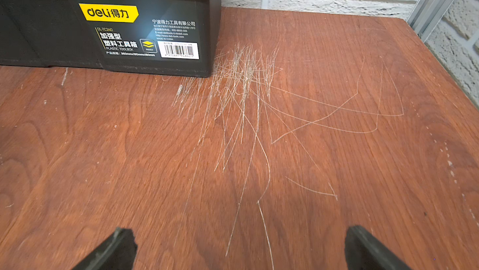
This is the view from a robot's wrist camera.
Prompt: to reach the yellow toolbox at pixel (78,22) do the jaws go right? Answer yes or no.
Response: No

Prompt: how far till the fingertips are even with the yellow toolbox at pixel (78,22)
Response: 17.5 cm

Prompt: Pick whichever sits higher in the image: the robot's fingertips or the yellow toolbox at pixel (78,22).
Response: The yellow toolbox at pixel (78,22)

